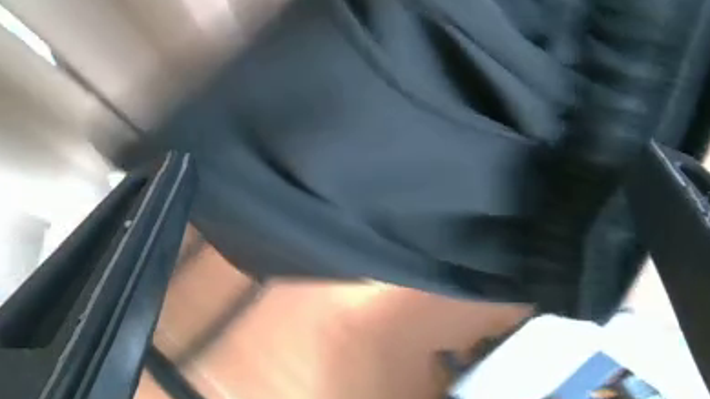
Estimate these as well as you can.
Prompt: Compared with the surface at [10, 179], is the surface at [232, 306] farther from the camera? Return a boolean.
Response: True

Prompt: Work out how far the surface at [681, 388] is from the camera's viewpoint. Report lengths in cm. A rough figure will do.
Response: 93 centimeters or so.

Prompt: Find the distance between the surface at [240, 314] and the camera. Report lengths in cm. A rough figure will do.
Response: Looks like 127 centimeters.

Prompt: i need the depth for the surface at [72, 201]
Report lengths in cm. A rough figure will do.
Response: Looks like 111 centimeters.

